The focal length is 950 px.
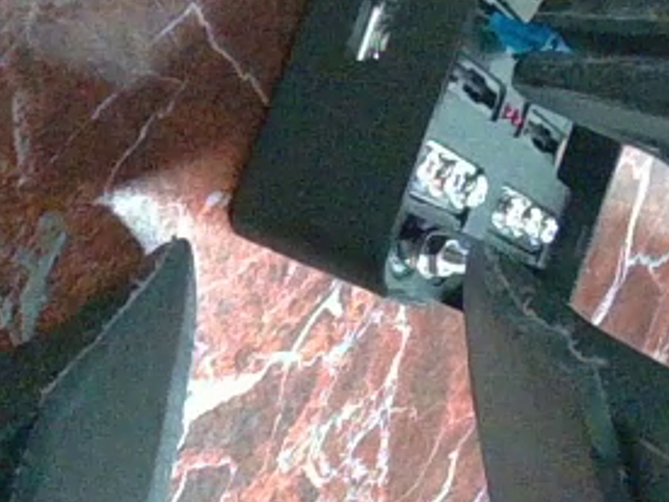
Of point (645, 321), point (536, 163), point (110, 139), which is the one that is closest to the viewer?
point (110, 139)

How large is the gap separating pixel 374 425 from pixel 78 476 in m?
0.147

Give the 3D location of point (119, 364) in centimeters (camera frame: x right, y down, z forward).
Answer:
(-2.3, 1.2, 10.2)

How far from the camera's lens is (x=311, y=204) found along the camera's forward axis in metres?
0.152

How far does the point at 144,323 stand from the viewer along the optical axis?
0.115 meters

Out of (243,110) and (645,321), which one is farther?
(645,321)

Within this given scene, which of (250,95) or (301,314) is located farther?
(301,314)

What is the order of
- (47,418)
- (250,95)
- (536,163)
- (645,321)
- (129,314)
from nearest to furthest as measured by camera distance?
1. (47,418)
2. (129,314)
3. (250,95)
4. (536,163)
5. (645,321)

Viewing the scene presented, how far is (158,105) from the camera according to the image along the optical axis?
0.473 feet

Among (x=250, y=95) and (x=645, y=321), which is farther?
(x=645, y=321)

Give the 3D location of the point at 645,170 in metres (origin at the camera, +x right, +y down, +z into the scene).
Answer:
(0.109, -0.028, 0.331)

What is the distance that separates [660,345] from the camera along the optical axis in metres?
0.408

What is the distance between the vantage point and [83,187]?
5.42 inches

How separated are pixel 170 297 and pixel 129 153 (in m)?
0.025

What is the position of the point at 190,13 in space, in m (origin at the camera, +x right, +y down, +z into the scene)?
(-0.022, -0.037, 0.143)

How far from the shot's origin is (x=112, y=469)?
0.099 metres

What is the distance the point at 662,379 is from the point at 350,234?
0.062 m

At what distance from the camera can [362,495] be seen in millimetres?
233

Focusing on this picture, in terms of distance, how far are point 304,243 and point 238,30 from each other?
36 mm

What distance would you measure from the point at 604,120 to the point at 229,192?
64mm

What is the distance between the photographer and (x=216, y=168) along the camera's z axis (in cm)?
15.8

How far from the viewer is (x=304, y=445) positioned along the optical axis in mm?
206
